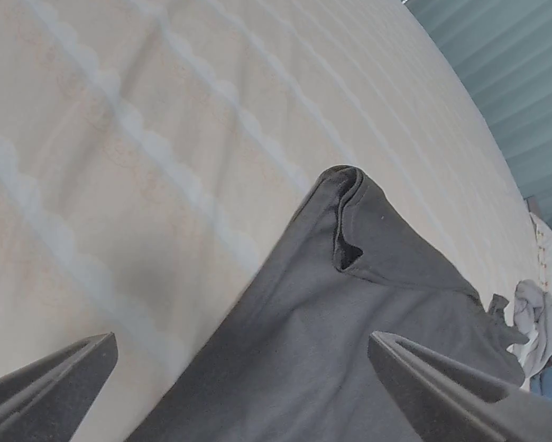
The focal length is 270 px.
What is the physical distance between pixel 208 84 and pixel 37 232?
0.499 ft

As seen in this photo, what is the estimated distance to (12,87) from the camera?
0.338ft

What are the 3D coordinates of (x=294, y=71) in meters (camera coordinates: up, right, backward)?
(0.149, 0.021, -0.253)

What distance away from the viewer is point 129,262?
129 mm

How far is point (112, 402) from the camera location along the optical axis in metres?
0.11

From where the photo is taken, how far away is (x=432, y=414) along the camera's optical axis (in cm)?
6.1

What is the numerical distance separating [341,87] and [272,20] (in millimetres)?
109

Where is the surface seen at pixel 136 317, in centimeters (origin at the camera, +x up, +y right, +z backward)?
(-5.0, -7.0, -12.5)

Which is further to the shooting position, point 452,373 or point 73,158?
point 73,158

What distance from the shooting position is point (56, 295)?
4.10 inches

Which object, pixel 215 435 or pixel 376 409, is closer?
pixel 215 435

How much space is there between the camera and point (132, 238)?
0.13 m

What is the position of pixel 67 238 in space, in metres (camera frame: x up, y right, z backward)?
(-0.010, -0.103, -0.113)

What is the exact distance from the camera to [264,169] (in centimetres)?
19.7

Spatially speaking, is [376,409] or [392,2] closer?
[376,409]

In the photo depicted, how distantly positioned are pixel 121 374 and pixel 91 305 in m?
0.04

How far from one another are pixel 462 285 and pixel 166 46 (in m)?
0.43

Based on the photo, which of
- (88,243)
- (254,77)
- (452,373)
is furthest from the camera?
(254,77)

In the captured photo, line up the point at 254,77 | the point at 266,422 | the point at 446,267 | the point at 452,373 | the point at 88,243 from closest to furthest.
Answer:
the point at 452,373 → the point at 88,243 → the point at 266,422 → the point at 254,77 → the point at 446,267

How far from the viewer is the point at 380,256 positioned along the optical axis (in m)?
0.24

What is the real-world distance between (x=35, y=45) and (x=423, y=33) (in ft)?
3.78

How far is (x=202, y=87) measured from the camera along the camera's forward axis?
0.600 ft

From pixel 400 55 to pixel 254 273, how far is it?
564 mm
